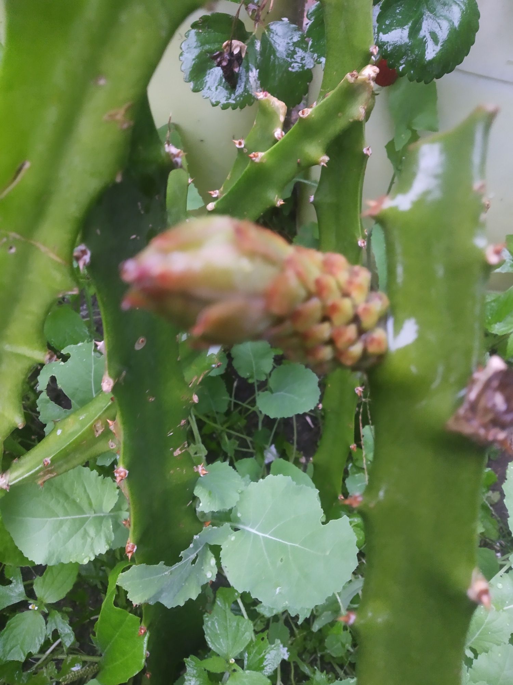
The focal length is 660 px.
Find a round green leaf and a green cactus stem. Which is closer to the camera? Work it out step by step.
Round green leaf: pixel (286, 546), depth ≈ 39.9 cm
Green cactus stem: pixel (145, 392), depth ≈ 35.4 cm
Comparison: 35.4 < 39.9
Answer: green cactus stem
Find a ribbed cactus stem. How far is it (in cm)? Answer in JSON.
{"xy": [297, 148], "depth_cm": 40.8}
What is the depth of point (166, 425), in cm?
37.3
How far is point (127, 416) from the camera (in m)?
0.349
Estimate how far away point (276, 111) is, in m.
0.437
